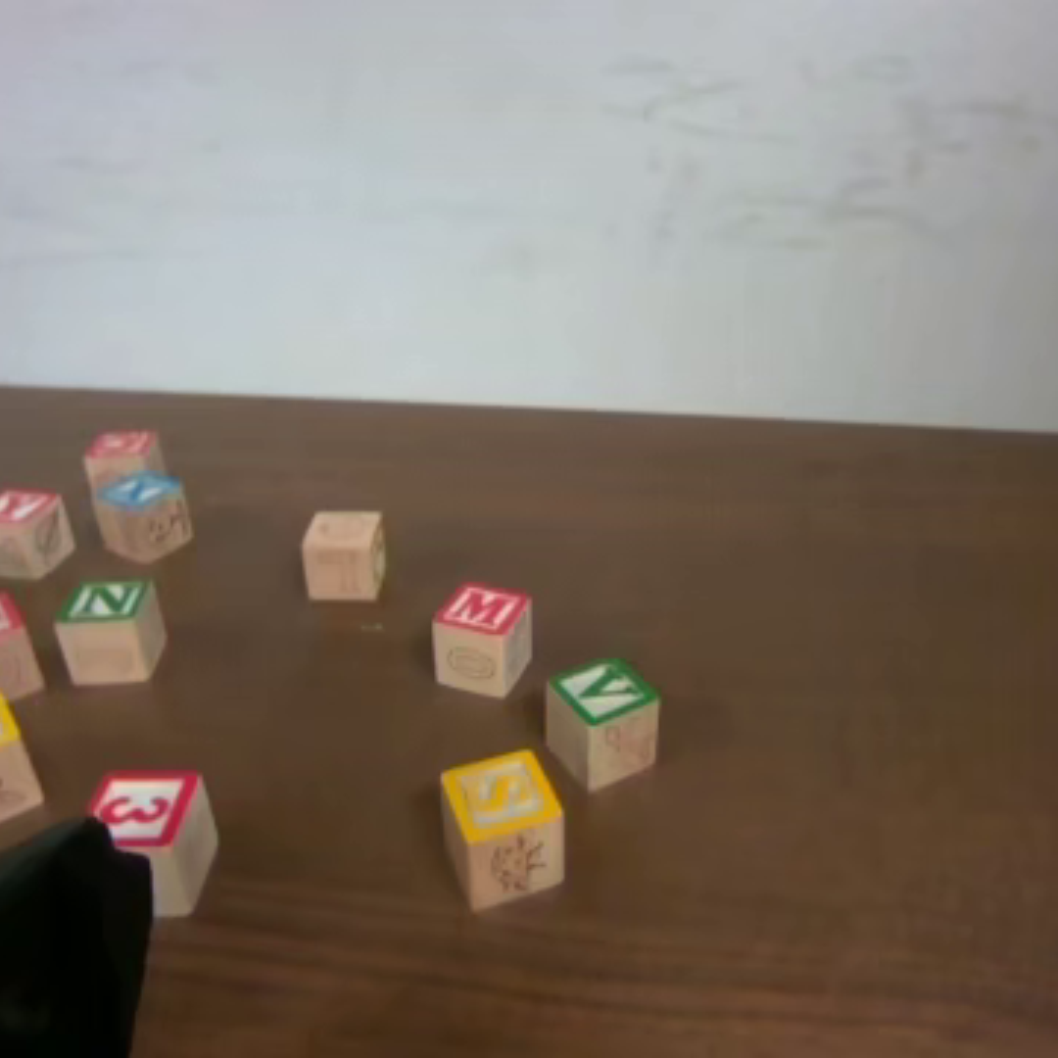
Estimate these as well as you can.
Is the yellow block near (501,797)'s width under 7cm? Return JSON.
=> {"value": true}
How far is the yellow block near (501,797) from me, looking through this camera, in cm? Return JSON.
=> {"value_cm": 28.9}
